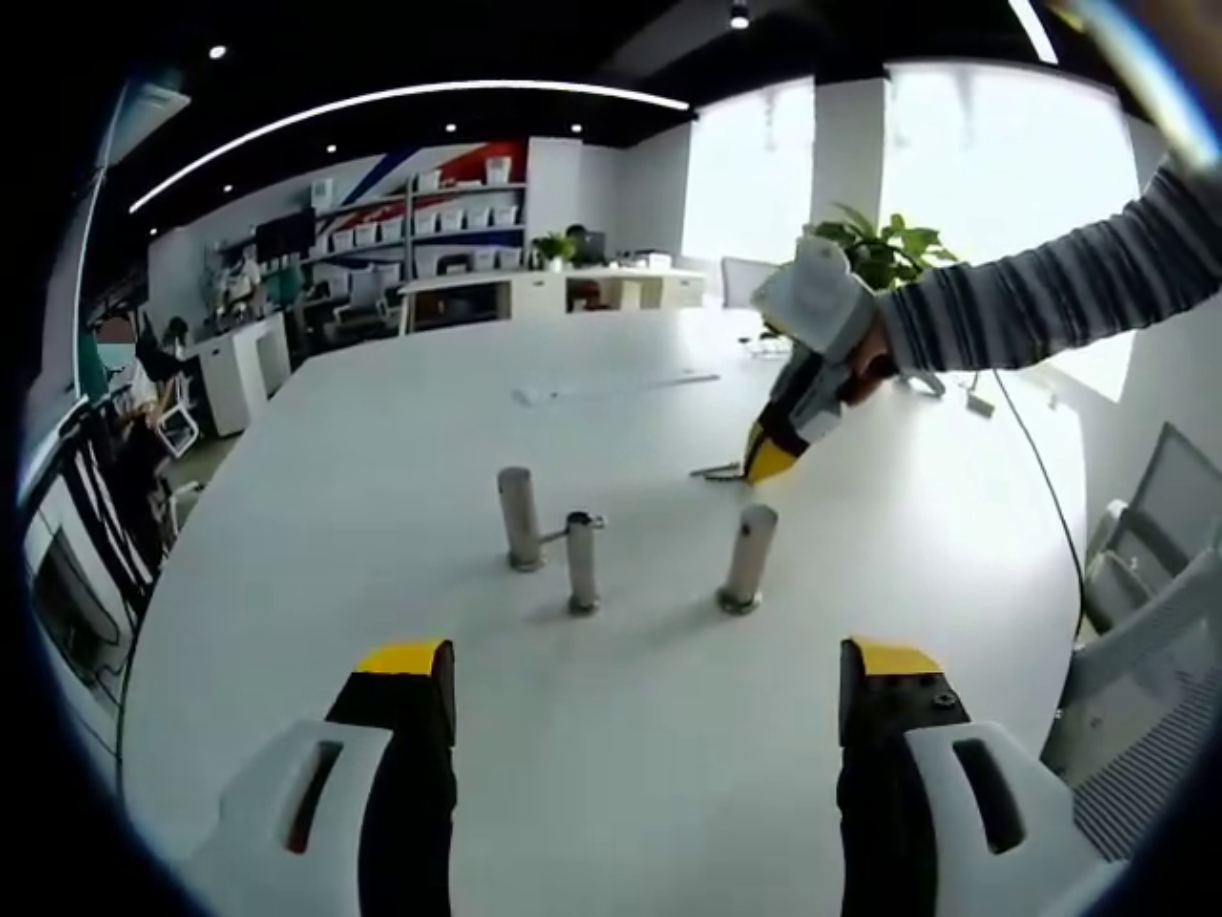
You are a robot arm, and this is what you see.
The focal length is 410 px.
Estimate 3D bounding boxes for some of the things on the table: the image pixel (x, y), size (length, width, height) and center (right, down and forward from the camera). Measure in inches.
1. silver metal cylinder: [579, 526]; [0.6, 0.4, 2.5]; [-0.6, 2.3, 8.0] in
2. silver metal cylinder: [739, 595]; [0.9, 0.6, 2.5]; [2.9, 2.3, 8.0] in

